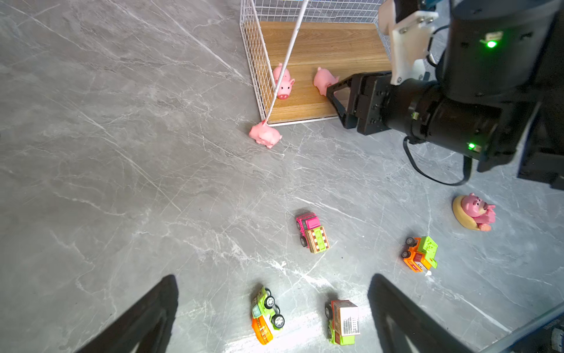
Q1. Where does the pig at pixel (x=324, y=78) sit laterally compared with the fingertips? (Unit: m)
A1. right 0.087

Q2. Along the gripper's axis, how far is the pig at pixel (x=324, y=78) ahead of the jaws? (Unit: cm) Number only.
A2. 29.9

